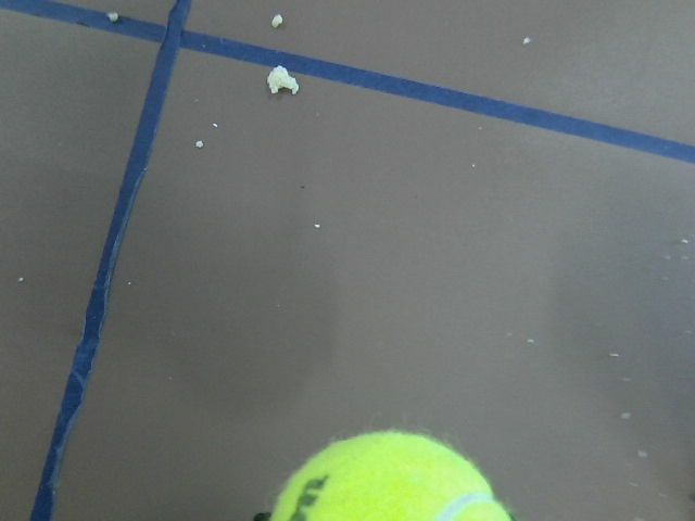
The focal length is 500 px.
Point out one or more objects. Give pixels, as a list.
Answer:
- held tennis ball (391, 482)

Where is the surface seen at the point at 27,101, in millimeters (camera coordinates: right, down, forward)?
(-165, -83, 259)

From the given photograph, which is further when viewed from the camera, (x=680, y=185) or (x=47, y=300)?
(x=680, y=185)

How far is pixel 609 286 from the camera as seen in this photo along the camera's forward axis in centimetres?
26.7

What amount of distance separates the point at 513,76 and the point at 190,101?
0.572ft

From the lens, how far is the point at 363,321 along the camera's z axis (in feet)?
0.84

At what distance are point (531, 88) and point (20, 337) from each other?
29.4 cm

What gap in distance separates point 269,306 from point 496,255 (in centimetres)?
12.1

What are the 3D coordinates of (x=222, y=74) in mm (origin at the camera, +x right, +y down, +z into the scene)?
(-66, -100, 266)

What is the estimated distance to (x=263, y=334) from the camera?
25.3 cm

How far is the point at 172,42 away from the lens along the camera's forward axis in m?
0.27

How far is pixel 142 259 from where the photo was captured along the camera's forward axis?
253 millimetres

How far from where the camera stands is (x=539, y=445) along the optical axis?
256 millimetres

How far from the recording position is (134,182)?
10.14 inches

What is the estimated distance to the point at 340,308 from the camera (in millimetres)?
257

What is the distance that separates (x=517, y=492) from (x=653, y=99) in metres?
0.23

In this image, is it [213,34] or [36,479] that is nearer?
[36,479]

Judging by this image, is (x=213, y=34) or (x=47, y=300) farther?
(x=213, y=34)
